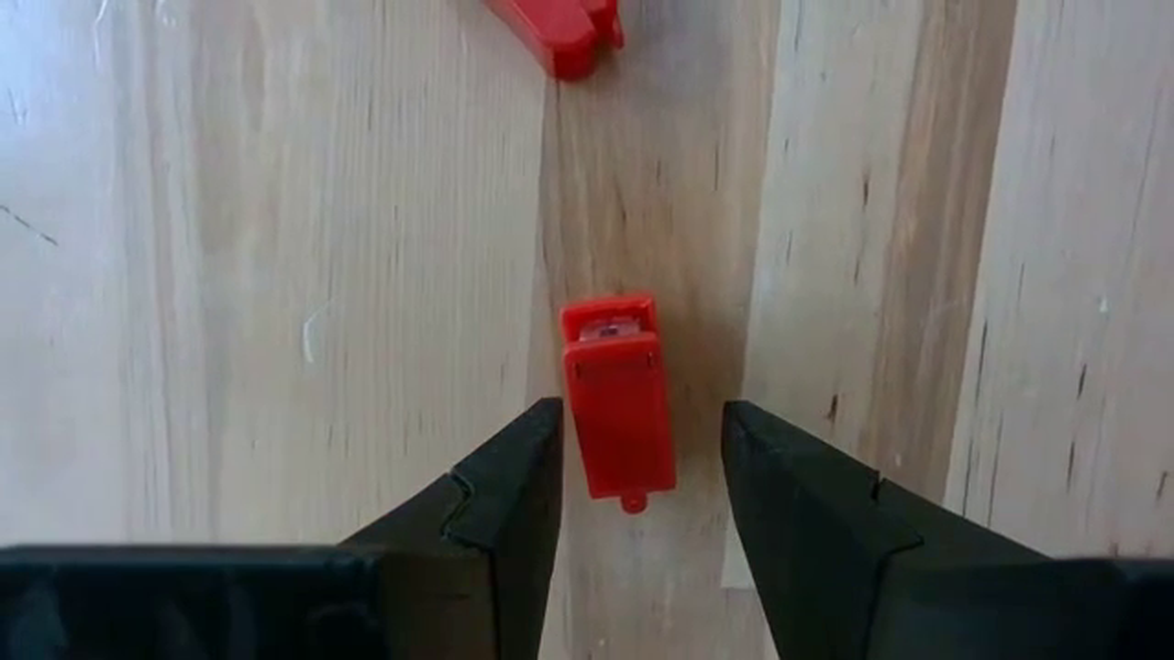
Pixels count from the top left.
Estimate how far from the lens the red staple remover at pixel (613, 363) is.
~9.8 centimeters.
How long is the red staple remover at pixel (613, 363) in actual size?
~4.1 centimeters.
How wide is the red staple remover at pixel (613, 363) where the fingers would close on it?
~1.6 centimeters.
